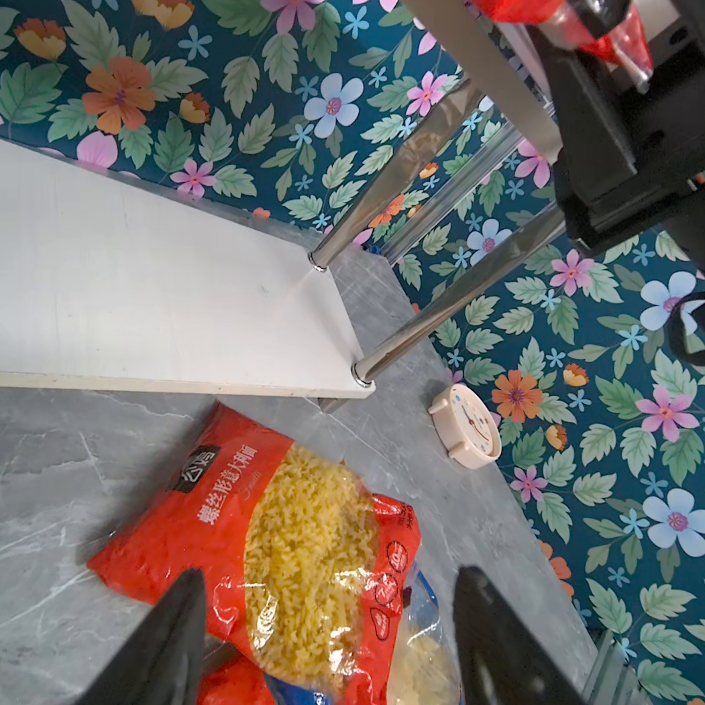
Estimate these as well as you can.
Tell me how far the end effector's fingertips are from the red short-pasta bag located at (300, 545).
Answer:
Approximately 0.248 m.
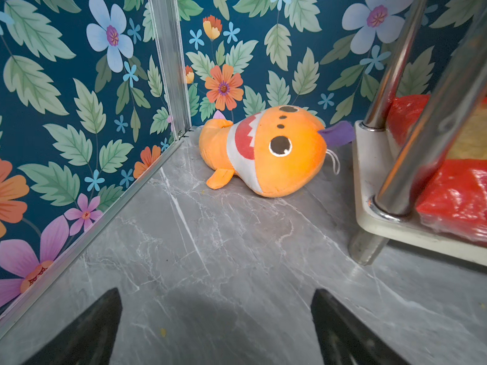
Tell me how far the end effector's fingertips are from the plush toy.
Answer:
Approximately 0.171 m.
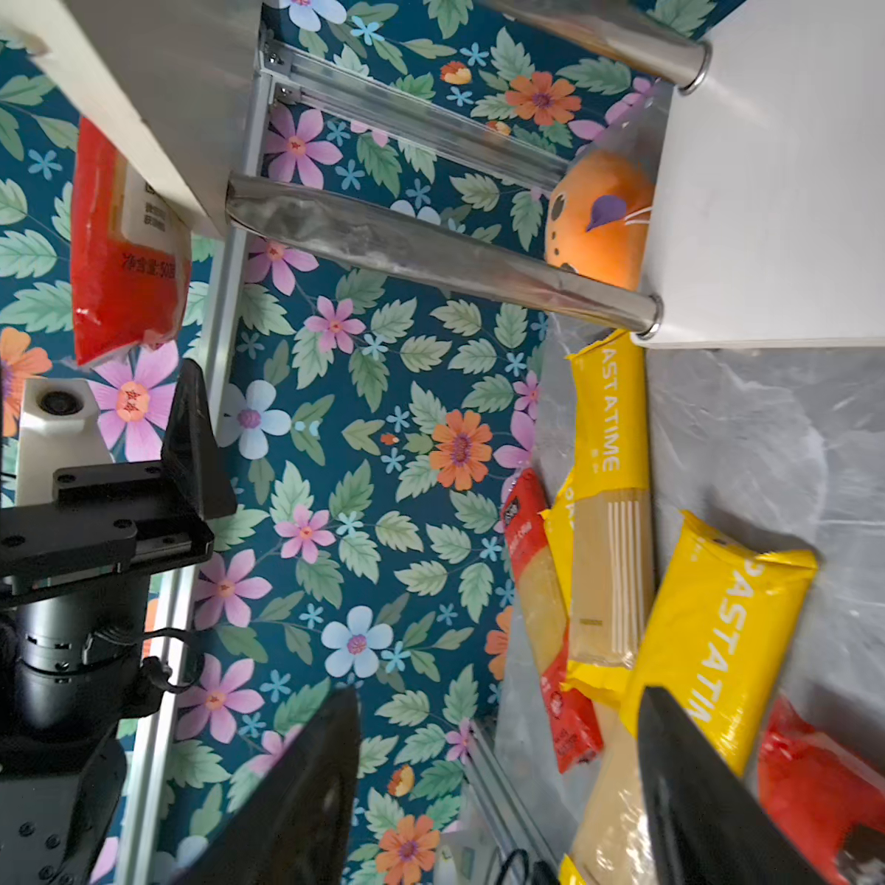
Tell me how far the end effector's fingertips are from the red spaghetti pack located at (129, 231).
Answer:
Approximately 0.204 m.
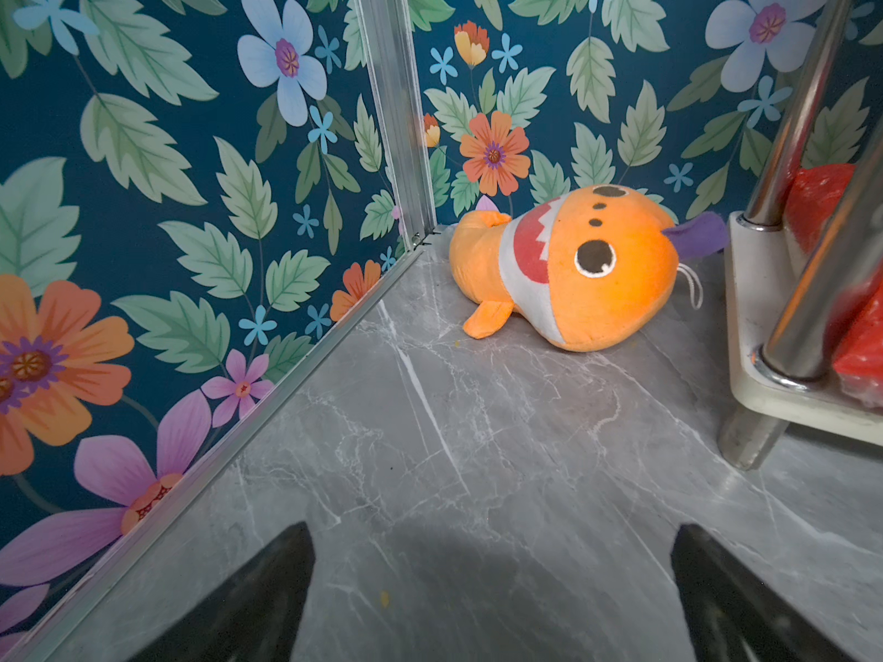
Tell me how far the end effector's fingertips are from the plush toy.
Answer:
Approximately 0.170 m.
